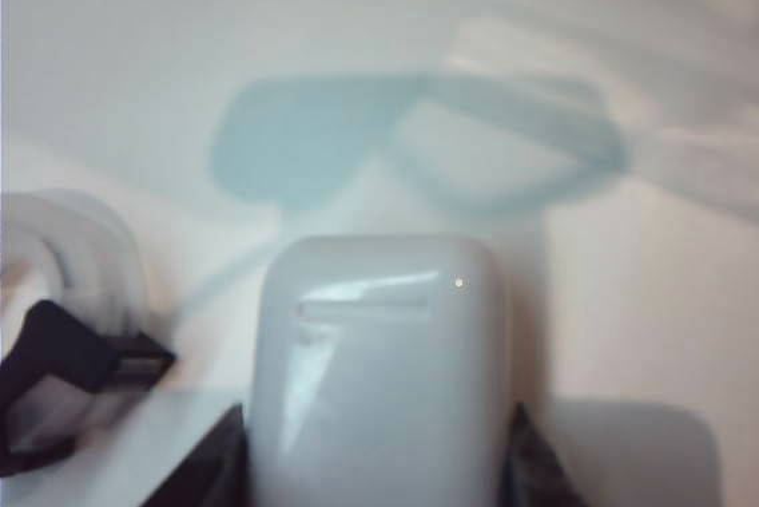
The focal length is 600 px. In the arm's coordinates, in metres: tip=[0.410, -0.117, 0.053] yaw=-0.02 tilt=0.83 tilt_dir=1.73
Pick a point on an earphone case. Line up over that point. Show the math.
Earphone case: at (377, 371)
Going straight down, the gripper lands at: (379, 433)
Offset right in the image ≈ 0.001 m
Offset up in the image ≈ 0.009 m
Image right, in the arm's axes = (cos(yaw), sin(yaw)) = (cos(-0.02), sin(-0.02)) = (1.000, -0.020)
Image up, in the arm's axes = (-sin(yaw), cos(yaw)) = (0.020, 1.000)
Move = offset right · image right + offset up · image up = 0.001 · (1.000, -0.020) + 0.009 · (0.020, 1.000) = (0.001, 0.009) m
Goal = tip + move = (0.410, -0.117) + (0.001, 0.009) = (0.411, -0.108) m
Length of the move = √(0.001² + 0.009²) = 0.009 m
Lined up to begin with (within 0.02 m)? 0.009 < 0.02, so yes
